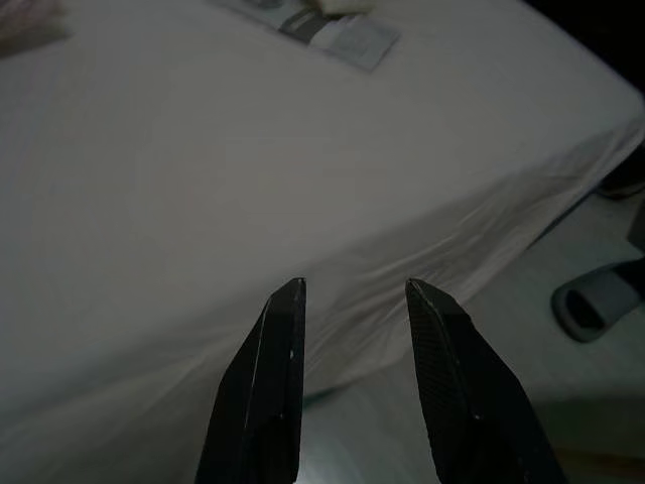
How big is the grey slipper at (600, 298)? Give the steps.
True size ≈ 16.4 cm
Endpoints: (560, 324), (626, 282)
Size in the image = √((626 − 560)² + (324 − 282)²) = 78 px
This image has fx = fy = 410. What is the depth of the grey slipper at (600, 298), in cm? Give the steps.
Distance from the camera = focal length × true size / size in the image = 410 × 16.4 / 78 = 86.2 cm
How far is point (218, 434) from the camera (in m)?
0.068
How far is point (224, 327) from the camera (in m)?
0.274
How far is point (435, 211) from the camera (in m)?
0.369
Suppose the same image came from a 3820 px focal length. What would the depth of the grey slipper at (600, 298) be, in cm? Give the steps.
Distance from the camera = focal length × true size / size in the image = 3820 × 16.4 / 78 = 803.2 cm
